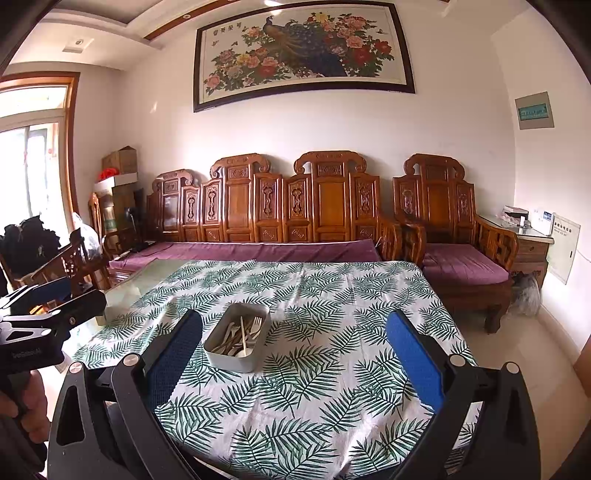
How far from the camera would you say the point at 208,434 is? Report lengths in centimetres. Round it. About 29 cm from the camera.
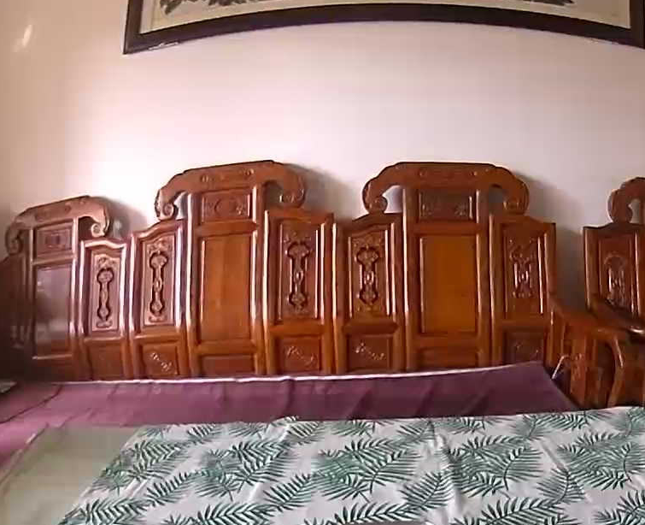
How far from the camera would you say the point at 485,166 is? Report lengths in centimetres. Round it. About 160 cm from the camera.
